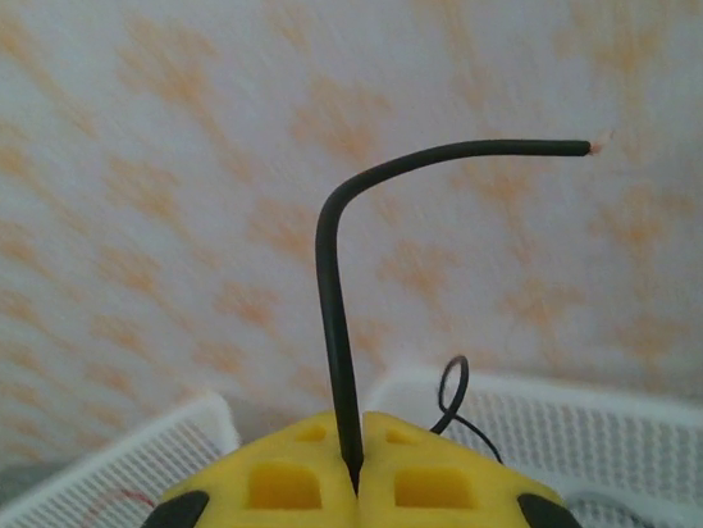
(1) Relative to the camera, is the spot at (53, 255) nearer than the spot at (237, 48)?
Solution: no
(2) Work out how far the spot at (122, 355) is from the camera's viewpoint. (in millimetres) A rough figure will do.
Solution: about 487 millimetres
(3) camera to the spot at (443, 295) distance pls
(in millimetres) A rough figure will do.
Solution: about 367 millimetres
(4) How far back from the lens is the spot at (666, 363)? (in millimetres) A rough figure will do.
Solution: about 395 millimetres
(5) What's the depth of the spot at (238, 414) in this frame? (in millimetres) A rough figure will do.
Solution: about 548 millimetres
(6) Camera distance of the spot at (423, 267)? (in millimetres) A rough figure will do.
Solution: about 348 millimetres
